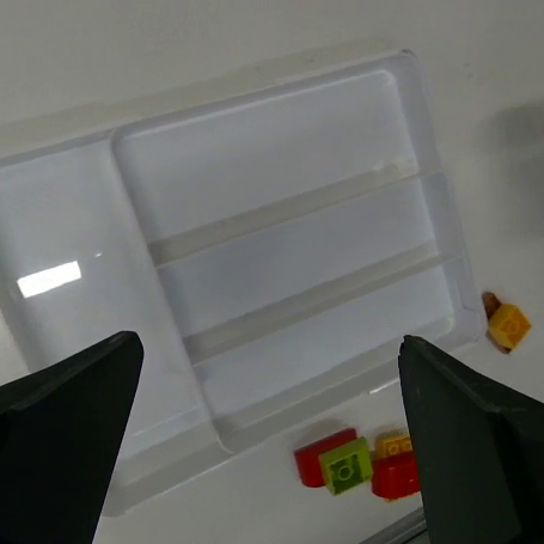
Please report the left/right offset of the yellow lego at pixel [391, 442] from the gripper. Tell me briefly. 10.9 centimeters right.
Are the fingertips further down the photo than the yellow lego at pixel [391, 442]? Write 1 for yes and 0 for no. 0.
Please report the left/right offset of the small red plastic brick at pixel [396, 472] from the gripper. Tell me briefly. 10.9 centimeters right.
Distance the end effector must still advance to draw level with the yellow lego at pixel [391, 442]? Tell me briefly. Estimated 9.2 centimeters.
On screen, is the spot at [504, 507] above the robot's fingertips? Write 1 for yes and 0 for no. 0.
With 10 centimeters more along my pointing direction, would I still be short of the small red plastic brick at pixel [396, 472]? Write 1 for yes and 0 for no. 0
